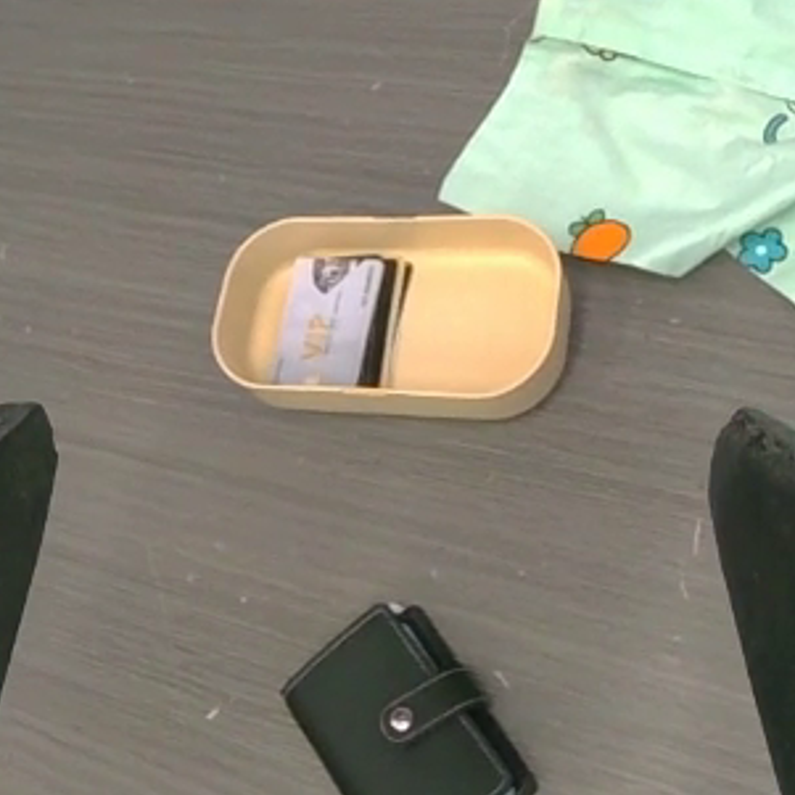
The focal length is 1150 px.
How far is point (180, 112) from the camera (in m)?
0.757
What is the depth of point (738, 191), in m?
0.589
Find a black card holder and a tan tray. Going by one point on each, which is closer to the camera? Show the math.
Black card holder: at (421, 759), depth ≈ 51.2 cm
Tan tray: at (476, 363), depth ≈ 60.6 cm
Compare the depths: 51.2 < 60.6
Closer: black card holder
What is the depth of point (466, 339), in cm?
61.4
